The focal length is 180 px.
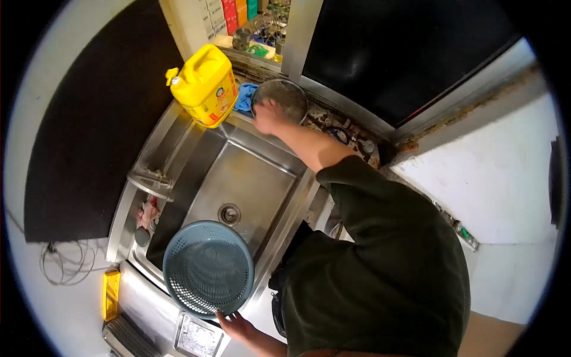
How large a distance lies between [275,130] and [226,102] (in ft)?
0.76

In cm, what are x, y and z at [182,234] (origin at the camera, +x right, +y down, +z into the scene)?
(-37.4, 18.8, 57.2)

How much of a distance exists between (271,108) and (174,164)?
1.373 feet

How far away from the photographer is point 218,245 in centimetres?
61.9

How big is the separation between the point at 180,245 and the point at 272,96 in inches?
25.93

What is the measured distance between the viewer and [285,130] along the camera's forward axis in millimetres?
455

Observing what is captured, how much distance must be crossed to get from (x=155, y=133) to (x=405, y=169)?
0.92 meters

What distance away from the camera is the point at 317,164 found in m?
0.37

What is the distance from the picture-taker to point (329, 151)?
0.34m

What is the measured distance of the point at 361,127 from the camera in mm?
656

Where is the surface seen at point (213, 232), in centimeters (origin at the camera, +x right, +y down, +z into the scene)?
(-26.4, 18.2, 62.0)

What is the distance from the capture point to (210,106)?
494 mm

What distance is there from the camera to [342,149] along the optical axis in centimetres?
33.5

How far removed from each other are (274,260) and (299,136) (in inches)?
16.37

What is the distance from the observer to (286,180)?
1178mm

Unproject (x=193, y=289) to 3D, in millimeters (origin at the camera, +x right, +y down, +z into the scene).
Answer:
(-332, 386, 515)

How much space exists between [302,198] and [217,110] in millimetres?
414

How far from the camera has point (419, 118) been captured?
48.6cm
